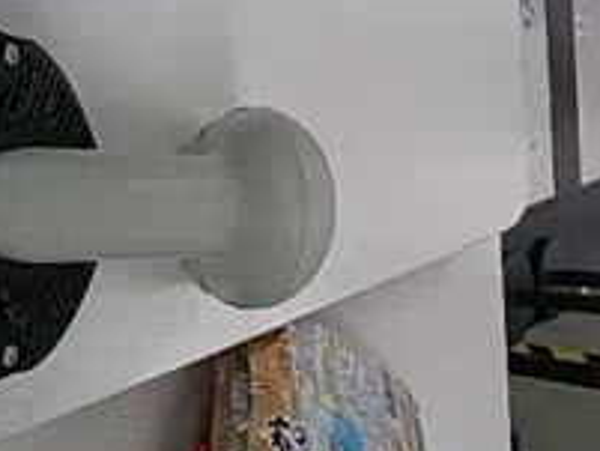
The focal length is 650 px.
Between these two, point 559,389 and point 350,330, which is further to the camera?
point 559,389

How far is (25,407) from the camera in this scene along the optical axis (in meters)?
0.22

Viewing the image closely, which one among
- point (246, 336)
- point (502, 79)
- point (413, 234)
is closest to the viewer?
point (246, 336)

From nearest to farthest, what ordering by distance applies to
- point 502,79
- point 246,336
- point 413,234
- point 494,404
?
point 246,336 < point 413,234 < point 502,79 < point 494,404

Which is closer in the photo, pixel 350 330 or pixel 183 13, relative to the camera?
pixel 183 13

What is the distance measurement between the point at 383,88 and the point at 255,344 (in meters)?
0.16

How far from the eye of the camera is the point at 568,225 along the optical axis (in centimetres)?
277.9

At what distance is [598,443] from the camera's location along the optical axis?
7.002ft

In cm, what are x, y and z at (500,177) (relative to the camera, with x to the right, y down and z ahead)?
(14.8, -3.6, 48.1)

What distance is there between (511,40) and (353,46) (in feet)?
0.66

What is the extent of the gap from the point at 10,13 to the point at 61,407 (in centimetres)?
13.7

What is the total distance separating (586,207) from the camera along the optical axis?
2.95m

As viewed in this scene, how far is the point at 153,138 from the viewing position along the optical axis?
25.2 centimetres

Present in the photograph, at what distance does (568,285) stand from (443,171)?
2.30m

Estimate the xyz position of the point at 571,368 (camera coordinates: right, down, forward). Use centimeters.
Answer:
(56.3, 29.6, 135.7)

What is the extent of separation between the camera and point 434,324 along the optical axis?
0.51m

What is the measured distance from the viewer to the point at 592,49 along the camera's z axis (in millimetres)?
2973

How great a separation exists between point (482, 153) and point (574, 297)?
181.6cm

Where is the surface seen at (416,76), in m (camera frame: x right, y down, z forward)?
(0.071, -0.091, 0.392)

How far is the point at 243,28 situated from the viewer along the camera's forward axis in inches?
11.22

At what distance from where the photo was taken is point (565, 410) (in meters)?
2.19

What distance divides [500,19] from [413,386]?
279 millimetres

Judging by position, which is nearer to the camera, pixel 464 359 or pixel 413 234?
pixel 413 234
